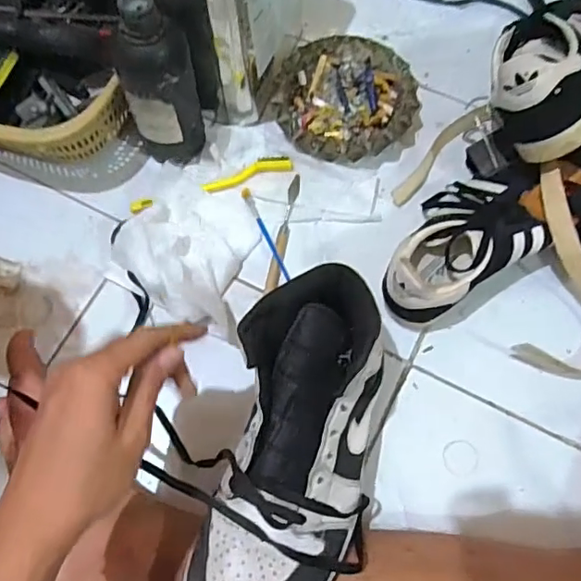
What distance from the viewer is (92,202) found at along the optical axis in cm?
57.3

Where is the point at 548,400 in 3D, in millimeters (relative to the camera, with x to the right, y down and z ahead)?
(232, 99, 488)

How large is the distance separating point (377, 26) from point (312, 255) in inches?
12.02

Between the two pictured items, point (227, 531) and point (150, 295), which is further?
point (150, 295)

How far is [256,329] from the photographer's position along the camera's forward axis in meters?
0.387

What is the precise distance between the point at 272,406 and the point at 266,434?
0.80 inches

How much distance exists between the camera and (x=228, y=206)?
1.820ft

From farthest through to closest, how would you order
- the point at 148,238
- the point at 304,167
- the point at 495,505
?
the point at 304,167, the point at 148,238, the point at 495,505

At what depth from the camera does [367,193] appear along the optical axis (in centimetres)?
55.3

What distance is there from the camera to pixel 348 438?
395mm

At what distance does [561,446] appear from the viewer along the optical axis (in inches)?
18.71

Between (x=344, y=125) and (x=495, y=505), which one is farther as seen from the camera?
(x=344, y=125)

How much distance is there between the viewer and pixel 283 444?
397mm

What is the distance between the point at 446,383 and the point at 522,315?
3.94 inches

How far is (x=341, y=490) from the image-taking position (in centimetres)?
38.3

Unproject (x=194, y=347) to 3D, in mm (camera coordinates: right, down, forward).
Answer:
(-87, 52, 493)

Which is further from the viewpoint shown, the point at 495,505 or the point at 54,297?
the point at 54,297

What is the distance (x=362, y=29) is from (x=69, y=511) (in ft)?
1.943

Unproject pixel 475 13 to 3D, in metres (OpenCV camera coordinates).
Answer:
(0.216, -0.322, 0.630)

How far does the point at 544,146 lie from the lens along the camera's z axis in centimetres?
46.9

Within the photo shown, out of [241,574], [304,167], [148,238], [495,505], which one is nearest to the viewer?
[241,574]

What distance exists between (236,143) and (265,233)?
0.107 meters

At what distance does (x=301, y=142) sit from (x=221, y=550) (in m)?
0.379
